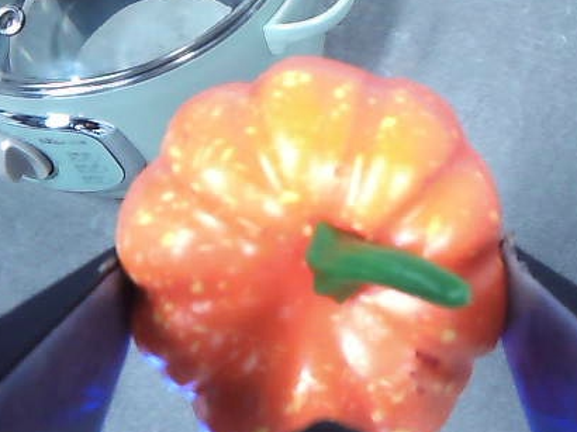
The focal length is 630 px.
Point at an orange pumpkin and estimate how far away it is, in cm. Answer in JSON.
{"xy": [279, 154], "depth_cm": 10.3}
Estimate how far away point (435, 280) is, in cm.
9.3
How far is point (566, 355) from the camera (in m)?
0.088
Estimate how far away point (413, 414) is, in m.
0.070
